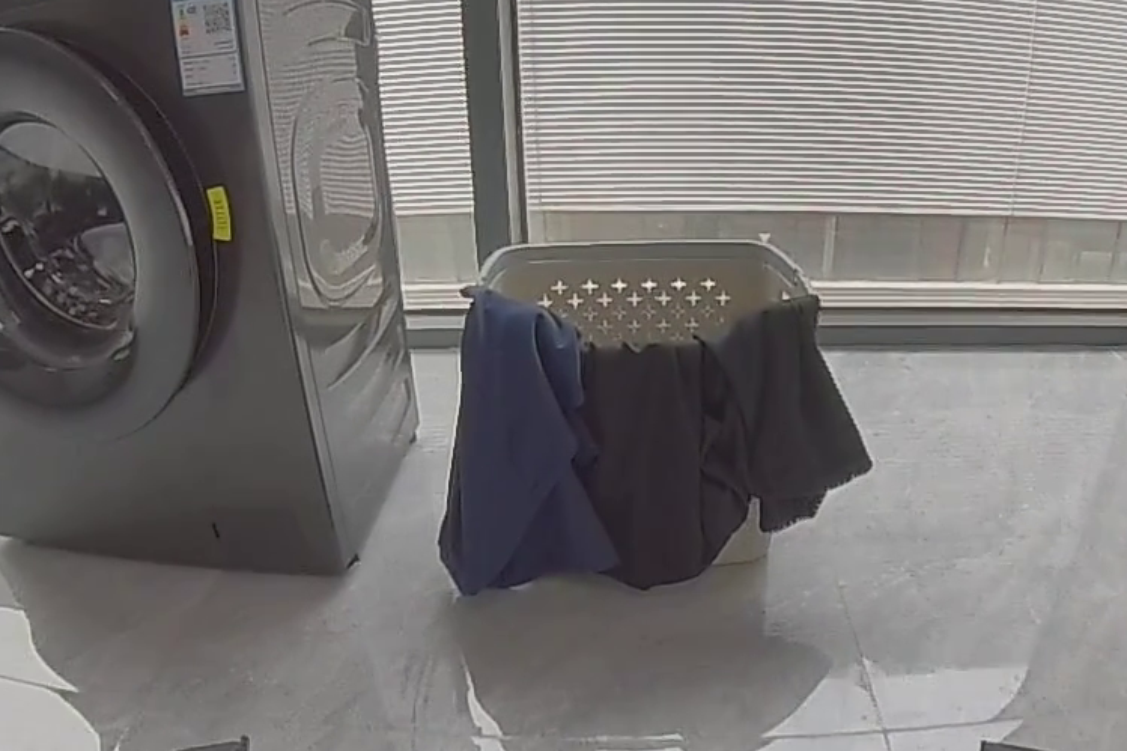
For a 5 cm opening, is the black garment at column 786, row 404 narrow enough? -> no
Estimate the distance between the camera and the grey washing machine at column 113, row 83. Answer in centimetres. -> 64.6
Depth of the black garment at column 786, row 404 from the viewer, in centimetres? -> 80.5
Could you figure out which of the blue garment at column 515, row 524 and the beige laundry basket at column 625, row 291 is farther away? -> beige laundry basket
